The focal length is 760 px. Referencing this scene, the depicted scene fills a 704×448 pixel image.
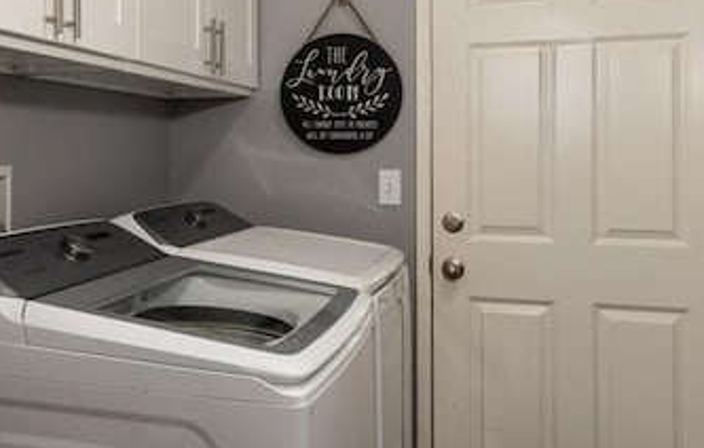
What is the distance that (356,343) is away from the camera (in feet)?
4.38

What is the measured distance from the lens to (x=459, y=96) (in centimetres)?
237

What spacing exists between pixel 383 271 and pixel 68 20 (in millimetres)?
885

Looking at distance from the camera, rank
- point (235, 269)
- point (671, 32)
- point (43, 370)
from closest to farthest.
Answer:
point (43, 370) → point (235, 269) → point (671, 32)

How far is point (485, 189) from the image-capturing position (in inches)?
93.8

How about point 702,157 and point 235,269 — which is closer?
point 235,269

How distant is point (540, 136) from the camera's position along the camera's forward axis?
2.34 meters

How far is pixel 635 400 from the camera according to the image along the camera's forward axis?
235 centimetres

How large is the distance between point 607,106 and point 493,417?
0.98 metres

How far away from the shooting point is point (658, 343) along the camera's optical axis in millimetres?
2329

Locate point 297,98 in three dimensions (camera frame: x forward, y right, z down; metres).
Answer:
(2.46, -0.18, -0.41)

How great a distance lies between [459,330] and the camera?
243 centimetres

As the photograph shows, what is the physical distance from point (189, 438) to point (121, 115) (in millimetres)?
1426

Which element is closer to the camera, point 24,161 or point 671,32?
point 24,161

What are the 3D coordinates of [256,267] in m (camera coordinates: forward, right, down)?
(1.64, -0.21, 0.09)

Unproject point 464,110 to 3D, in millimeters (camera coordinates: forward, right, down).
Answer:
(2378, 334, -348)

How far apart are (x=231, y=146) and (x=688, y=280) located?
141 cm

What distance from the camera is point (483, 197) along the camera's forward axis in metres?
2.39

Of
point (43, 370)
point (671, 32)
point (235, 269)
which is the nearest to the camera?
point (43, 370)

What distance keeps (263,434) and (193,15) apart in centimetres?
129

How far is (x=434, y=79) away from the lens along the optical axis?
239cm

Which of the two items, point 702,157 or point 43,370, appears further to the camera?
point 702,157

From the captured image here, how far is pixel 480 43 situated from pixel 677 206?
711mm
